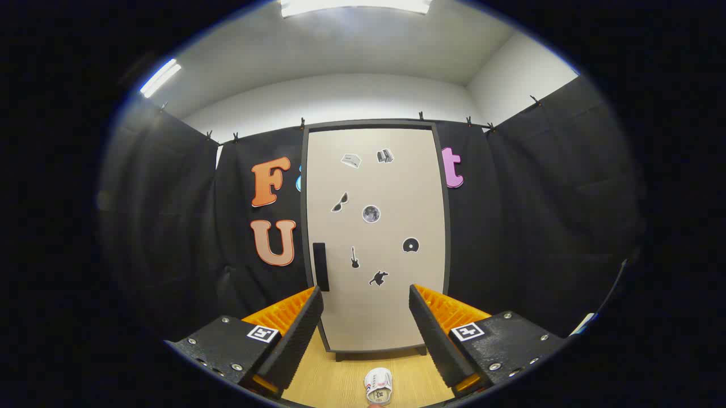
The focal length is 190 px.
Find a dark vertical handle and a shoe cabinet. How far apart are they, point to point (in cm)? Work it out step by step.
Dark vertical handle: at (320, 266), depth ≈ 42.8 cm
Shoe cabinet: at (375, 238), depth ≈ 44.3 cm
Gap in the image plane ≈ 15.7 cm
Depth gap = 44.3 - 42.8 = 1.5 cm
Distance = √(gap in the image plane² + depth gap²) = √(15.7² + 1.5²) = 15.8 cm
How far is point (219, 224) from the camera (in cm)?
85.7
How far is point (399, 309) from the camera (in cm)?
43.6
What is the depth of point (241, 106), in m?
1.237
